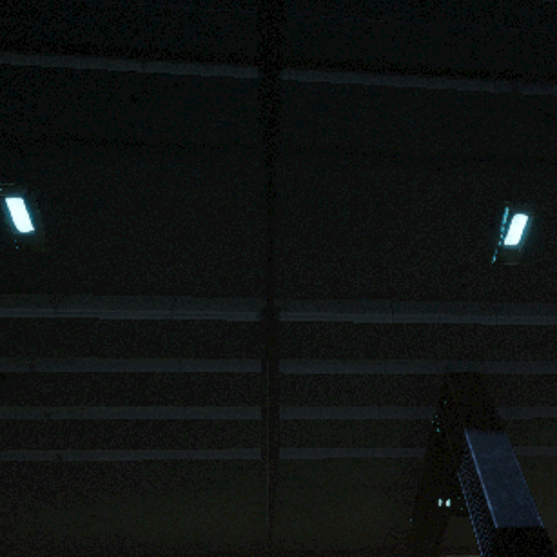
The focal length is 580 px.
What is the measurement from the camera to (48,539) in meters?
11.0

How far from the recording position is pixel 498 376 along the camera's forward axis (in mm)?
8479

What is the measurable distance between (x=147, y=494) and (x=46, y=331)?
3844 millimetres

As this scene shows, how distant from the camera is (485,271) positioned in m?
7.74

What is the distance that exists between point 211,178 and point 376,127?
206cm

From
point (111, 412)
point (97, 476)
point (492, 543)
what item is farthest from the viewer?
point (97, 476)

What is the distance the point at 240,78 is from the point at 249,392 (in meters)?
4.52

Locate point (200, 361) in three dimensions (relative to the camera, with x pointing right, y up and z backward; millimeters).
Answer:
(-1087, -1224, -8590)

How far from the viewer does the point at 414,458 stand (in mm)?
9483

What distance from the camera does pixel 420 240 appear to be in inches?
296

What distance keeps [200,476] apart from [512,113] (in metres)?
7.31

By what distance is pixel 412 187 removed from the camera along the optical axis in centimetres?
713

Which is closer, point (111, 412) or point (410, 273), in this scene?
point (410, 273)

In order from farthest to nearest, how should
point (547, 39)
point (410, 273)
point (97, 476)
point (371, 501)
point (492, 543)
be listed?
point (371, 501) > point (97, 476) > point (410, 273) > point (492, 543) > point (547, 39)

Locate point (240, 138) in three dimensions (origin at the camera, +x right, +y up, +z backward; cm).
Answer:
(-39, 156, -667)

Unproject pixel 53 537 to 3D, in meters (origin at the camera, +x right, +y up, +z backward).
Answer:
(-4.06, -4.78, -11.02)

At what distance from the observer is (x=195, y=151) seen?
6.99 meters

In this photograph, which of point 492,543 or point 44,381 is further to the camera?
point 44,381

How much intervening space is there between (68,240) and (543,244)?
20.3ft

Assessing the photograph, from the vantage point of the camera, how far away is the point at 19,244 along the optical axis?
771cm

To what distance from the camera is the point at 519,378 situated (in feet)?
27.9

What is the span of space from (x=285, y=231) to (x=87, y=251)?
8.29 feet

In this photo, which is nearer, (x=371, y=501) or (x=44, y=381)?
(x=44, y=381)
